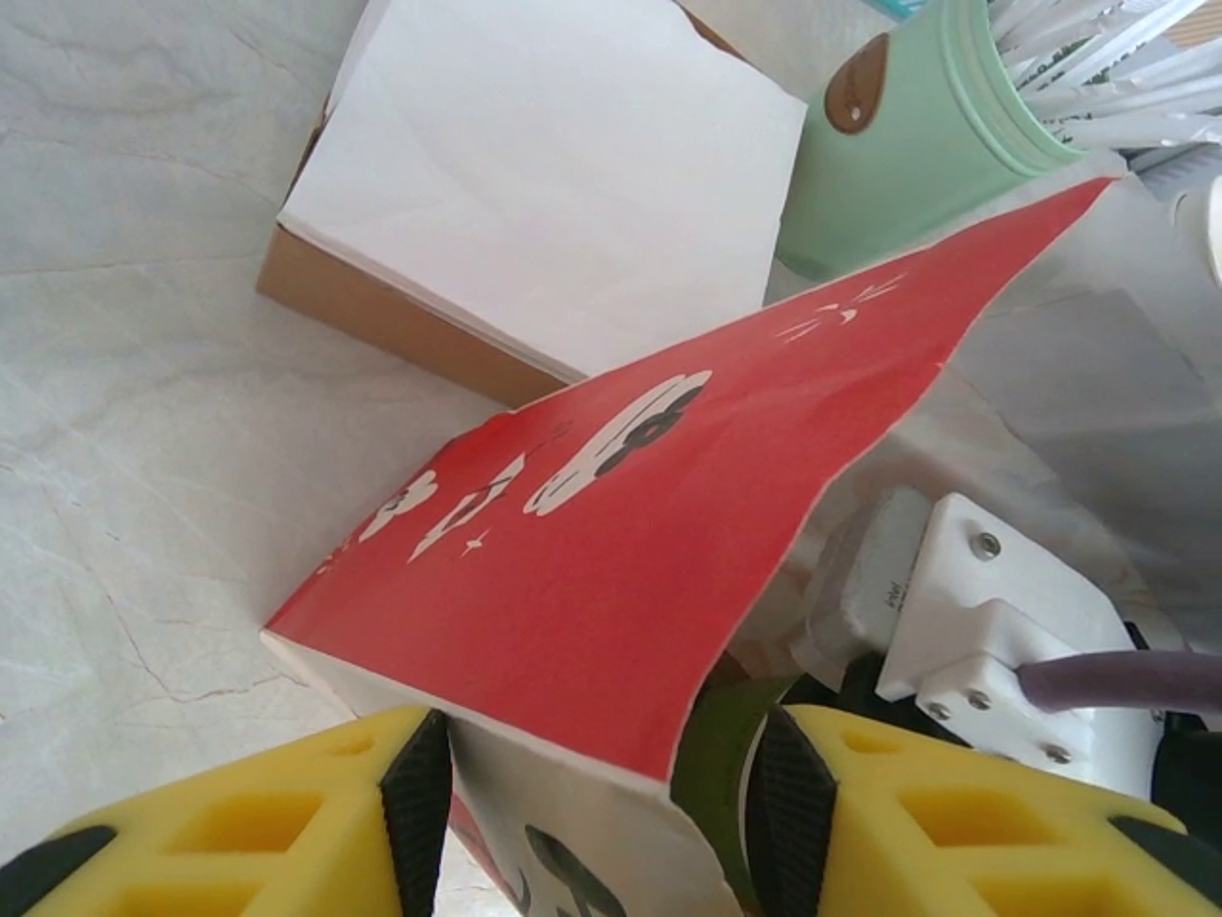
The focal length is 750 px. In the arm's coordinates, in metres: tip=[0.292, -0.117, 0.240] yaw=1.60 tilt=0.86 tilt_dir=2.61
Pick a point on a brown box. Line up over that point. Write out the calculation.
Brown box: at (312, 281)
Where the gripper would land: (289, 681)
Gap right in the picture ≈ -0.010 m (measured parallel to the ground, though from here the point appears right of the landing spot)
Gap up in the picture ≈ 0.143 m
Picture right, in the arm's axes = (cos(yaw), sin(yaw)) = (cos(1.60), sin(1.60)) = (-0.029, 1.000)
Picture up, in the arm's axes = (-sin(yaw), cos(yaw)) = (-1.000, -0.029)
Move = gap right * picture right + gap up * picture up = -0.010 * (-0.029, 1.000) + 0.143 * (-1.000, -0.029) = (-0.143, -0.014) m
Goal = tip + move = (0.292, -0.117) + (-0.143, -0.014) = (0.149, -0.131) m
Distance to move = sqrt((-0.143)^2 + (-0.014)^2) = 0.144 m
Lined up already (within 0.02 m)? 0.144 >= 0.02, so no
